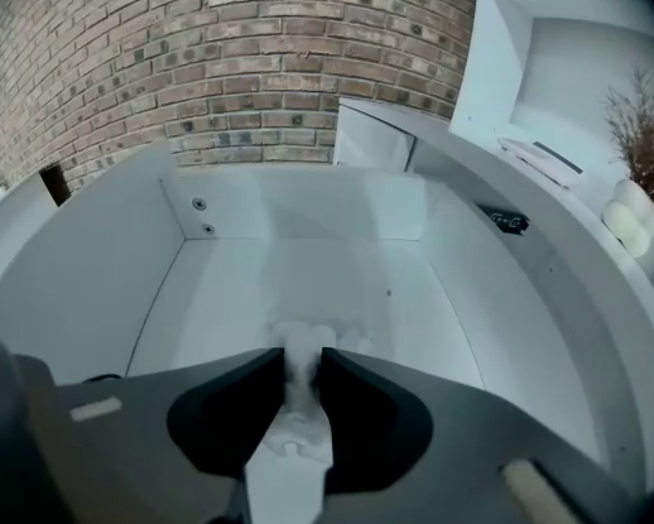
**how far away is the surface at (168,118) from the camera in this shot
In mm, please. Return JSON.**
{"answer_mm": 431}

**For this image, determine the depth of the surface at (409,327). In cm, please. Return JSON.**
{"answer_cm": 14.2}

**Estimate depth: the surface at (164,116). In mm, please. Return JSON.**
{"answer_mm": 423}

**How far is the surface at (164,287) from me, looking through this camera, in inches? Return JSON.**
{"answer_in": 5.7}

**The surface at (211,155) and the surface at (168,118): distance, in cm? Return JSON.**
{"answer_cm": 21.6}

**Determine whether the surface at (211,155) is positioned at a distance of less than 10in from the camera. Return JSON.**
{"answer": false}

